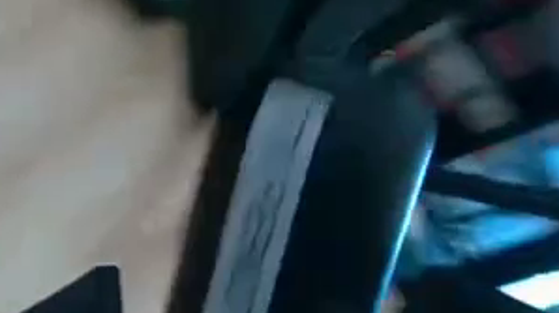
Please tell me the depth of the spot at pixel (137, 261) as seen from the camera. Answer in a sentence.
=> Judging by eye, the spot at pixel (137, 261) is 43.7 cm from the camera.
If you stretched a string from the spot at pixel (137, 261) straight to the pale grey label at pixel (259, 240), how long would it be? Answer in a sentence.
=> Going straight from the spot at pixel (137, 261) to the pale grey label at pixel (259, 240) covers 34.0 cm.
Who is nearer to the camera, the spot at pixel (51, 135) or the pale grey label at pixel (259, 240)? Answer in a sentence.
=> The spot at pixel (51, 135) and the pale grey label at pixel (259, 240) differ in depth, and the closer of them is the pale grey label at pixel (259, 240).
